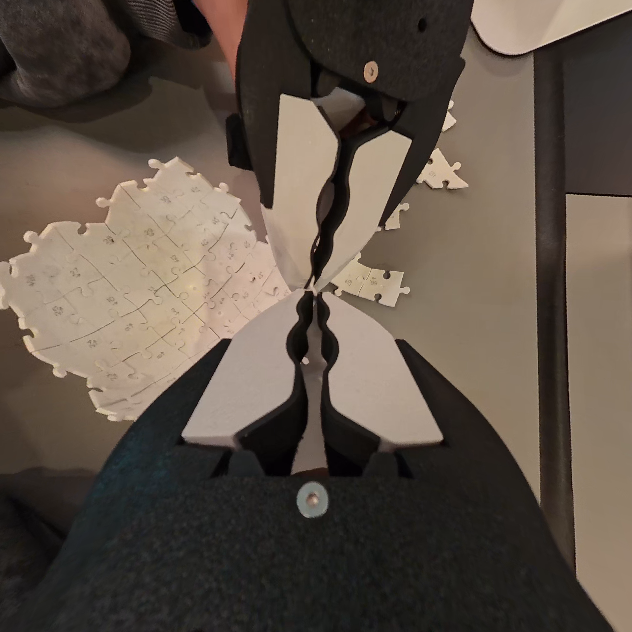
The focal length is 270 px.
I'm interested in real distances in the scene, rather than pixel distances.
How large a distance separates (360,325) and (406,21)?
0.109m

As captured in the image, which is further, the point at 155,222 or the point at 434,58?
the point at 155,222

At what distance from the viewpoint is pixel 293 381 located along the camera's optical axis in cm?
7.8

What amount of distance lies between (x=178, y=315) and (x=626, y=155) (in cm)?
38.1

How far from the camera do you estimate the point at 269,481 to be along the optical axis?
0.052 m

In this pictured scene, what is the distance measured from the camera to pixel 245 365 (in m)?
0.083

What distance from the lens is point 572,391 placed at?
0.661 feet

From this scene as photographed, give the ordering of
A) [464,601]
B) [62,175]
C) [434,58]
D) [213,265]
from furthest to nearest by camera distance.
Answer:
[62,175] → [213,265] → [434,58] → [464,601]

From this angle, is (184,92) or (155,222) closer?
(155,222)

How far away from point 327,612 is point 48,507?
0.898 ft

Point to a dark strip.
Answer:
[550,239]

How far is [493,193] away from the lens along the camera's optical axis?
8.51 inches

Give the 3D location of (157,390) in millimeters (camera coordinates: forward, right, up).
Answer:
(159, -95, -45)

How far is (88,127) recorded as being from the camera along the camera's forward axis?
0.732 feet

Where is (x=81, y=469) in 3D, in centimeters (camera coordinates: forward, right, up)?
(19.9, -17.6, -11.5)

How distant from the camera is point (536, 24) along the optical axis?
0.225 m

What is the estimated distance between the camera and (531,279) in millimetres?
210

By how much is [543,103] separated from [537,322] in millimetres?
185
